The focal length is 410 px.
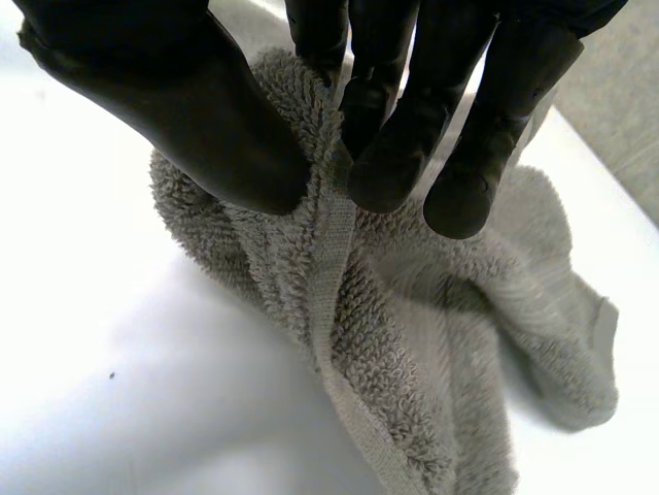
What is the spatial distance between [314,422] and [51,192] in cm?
15.2

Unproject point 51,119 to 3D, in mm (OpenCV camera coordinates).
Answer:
(-133, -61, 195)

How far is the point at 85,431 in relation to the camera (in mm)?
139

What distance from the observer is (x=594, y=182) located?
572mm

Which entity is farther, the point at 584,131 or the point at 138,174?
the point at 584,131

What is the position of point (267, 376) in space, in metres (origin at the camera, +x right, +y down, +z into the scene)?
(-0.025, 0.057, 0.175)

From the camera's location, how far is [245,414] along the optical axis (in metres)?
0.164

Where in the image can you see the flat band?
[332,248]

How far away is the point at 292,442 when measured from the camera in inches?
6.56

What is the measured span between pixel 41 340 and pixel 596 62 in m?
0.803

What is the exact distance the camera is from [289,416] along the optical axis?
17.1 cm

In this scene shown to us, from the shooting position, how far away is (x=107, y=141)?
0.659ft

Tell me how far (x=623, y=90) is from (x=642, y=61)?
0.042 meters

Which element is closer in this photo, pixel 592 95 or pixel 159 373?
pixel 159 373

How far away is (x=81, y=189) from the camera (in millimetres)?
183

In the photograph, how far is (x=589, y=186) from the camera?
0.548m

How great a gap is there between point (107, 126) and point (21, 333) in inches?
4.37

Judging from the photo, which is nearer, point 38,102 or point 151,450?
point 151,450
